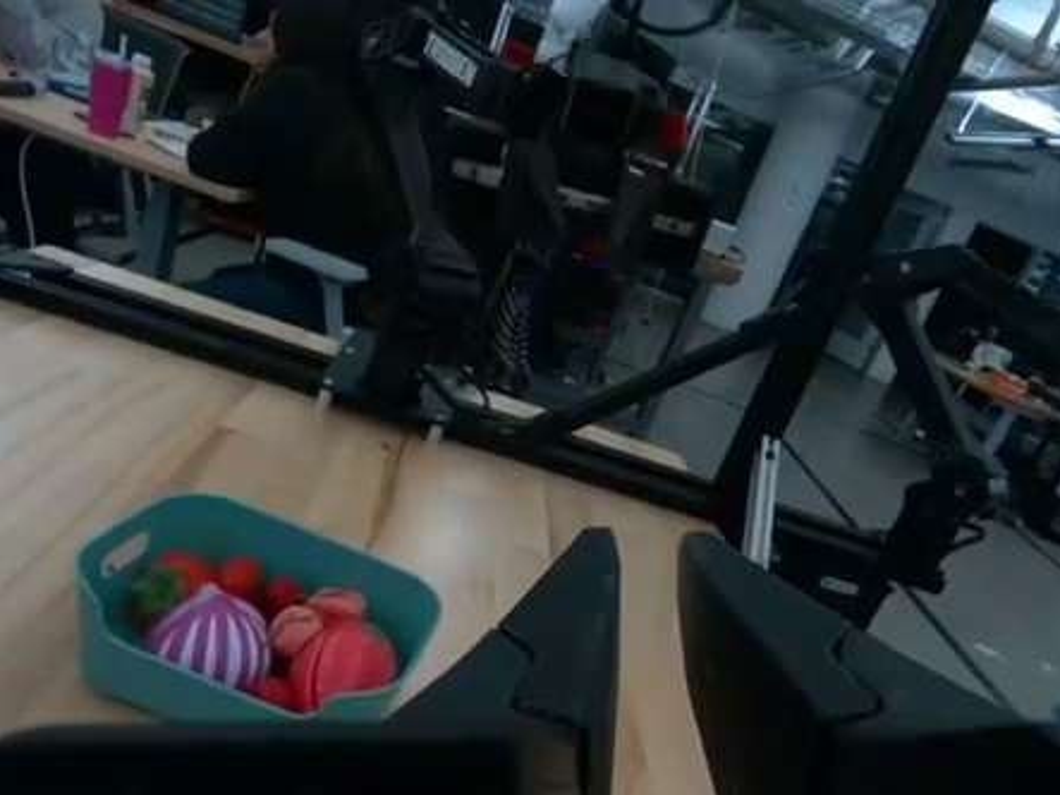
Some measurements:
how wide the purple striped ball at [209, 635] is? Around 5 cm across.
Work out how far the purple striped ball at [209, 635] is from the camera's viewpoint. Its depth is about 35 cm.
